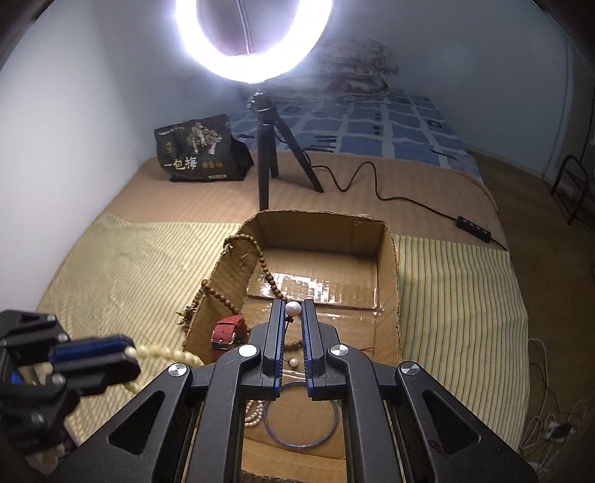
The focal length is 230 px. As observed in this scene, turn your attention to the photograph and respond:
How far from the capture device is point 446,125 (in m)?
0.660

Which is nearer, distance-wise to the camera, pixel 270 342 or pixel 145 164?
pixel 270 342

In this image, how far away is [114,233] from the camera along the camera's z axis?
413 mm

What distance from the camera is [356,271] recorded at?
0.269 metres

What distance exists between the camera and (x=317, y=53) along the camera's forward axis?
72.0cm

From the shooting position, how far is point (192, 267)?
0.319 metres

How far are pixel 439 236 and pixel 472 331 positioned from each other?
0.156m

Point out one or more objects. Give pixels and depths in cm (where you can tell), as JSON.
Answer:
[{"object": "red strap", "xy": [227, 330], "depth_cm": 18.5}, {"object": "box", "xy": [386, 289], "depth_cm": 21.4}, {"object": "small pearl strand", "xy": [256, 412]}, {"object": "blue bangle", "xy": [302, 417]}, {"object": "cream beads", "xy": [166, 351]}, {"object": "dark printed bag", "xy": [197, 148], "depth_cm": 43.4}]

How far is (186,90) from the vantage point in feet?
2.234

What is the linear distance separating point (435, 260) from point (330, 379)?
26.8cm

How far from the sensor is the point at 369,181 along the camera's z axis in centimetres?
40.4

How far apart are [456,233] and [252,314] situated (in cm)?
32.4

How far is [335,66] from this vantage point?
75.0 centimetres

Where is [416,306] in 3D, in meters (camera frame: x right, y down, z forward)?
(0.142, 0.068, 0.230)

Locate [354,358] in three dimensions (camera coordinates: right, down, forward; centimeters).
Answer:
(2.2, 4.0, 7.3)

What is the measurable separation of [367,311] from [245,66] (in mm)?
346

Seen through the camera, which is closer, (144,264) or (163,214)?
(144,264)

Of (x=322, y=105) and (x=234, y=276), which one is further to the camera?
(x=322, y=105)
